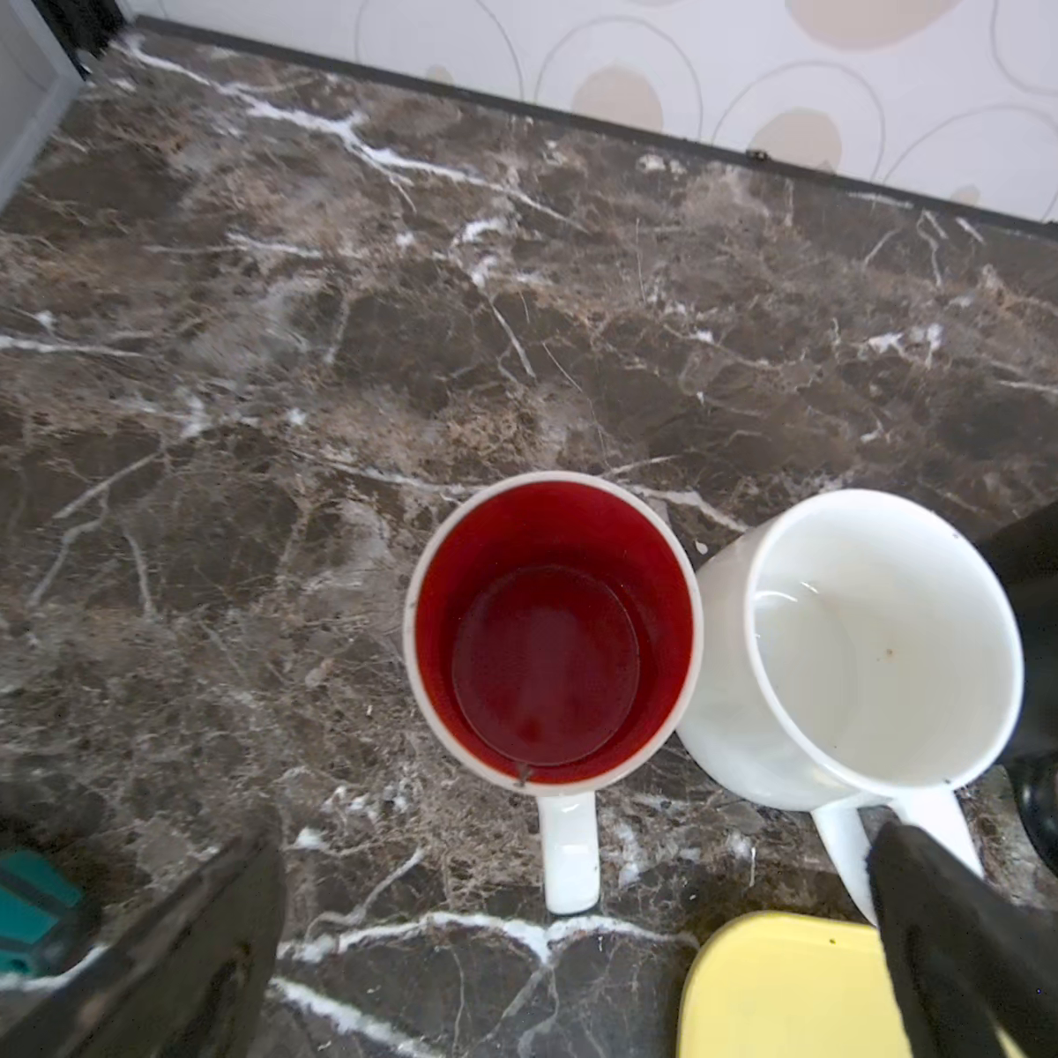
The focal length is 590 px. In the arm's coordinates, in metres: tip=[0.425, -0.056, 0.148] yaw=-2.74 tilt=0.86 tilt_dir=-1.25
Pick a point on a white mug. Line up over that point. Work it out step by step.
White mug: pixel (876, 642)
Going straight down, the gripper lands at: (550, 839)
Offset right in the image: about 0.132 m
Offset up in the image: about 0.063 m
Image right, in the arm's axes = (cos(yaw), sin(yaw)) = (cos(-2.74), sin(-2.74)) = (-0.920, -0.391)
Image up, in the arm's axes = (-sin(yaw), cos(yaw)) = (0.391, -0.920)
Move = offset right * image right + offset up * image up = 0.132 * (-0.920, -0.391) + 0.063 * (0.391, -0.920) = (-0.097, -0.110) m
Goal = tip + move = (0.425, -0.056) + (-0.097, -0.110) = (0.328, -0.166) m
Length of the move = sqrt((-0.097)^2 + (-0.110)^2) = 0.147 m
Lined up before the move (within 0.02 m)? 0.147 >= 0.02, so no
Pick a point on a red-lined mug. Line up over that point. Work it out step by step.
Red-lined mug: pixel (553, 631)
Going straight down, the gripper lands at: (550, 839)
Offset right in the image: about 0.003 m
Offset up in the image: about 0.066 m
Image right, in the arm's axes = (cos(yaw), sin(yaw)) = (cos(-2.74), sin(-2.74)) = (-0.920, -0.391)
Image up, in the arm's axes = (-sin(yaw), cos(yaw)) = (0.391, -0.920)
Move = offset right * image right + offset up * image up = 0.003 * (-0.920, -0.391) + 0.066 * (0.391, -0.920) = (0.023, -0.062) m
Goal = tip + move = (0.425, -0.056) + (0.023, -0.062) = (0.448, -0.118) m
Length of the move = sqrt(0.023^2 + (-0.062)^2) = 0.066 m
Lined up before the move (within 0.02 m)? 0.066 >= 0.02, so no
